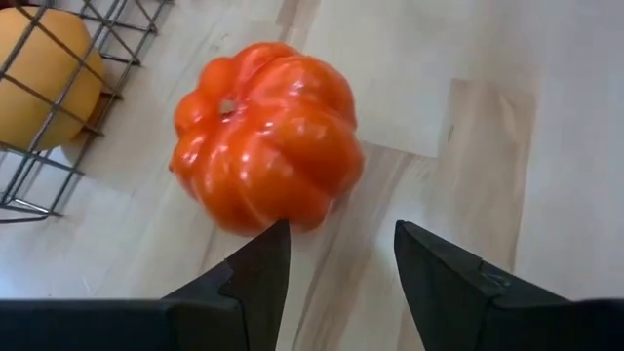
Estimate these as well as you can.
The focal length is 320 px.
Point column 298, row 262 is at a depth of 15.3 centimetres.
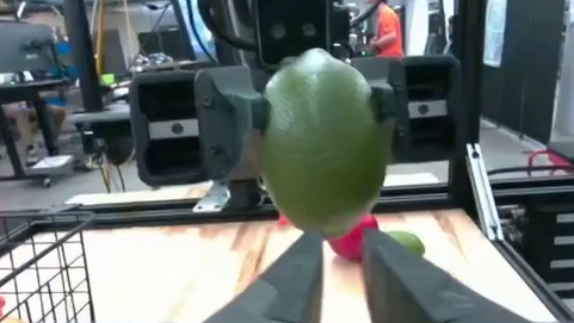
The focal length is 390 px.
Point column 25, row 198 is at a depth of 340.7 centimetres.
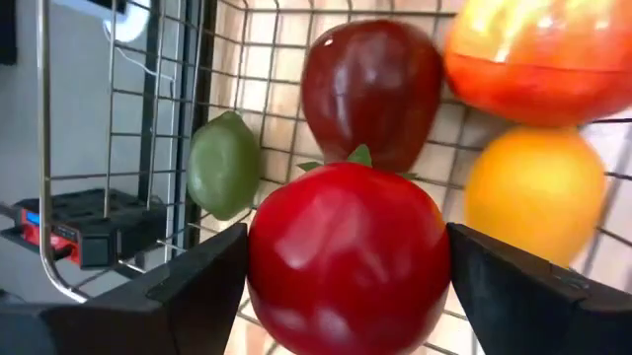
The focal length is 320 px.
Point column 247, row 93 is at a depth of 25.2 centimetres.
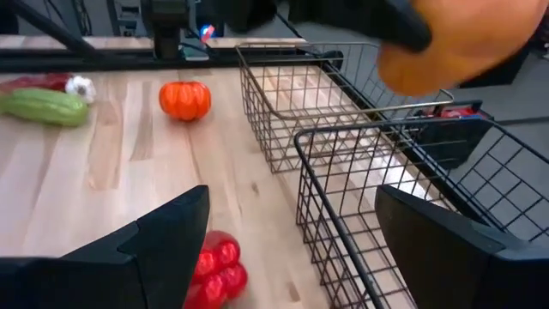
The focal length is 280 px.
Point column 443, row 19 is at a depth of 13.9 centimetres.
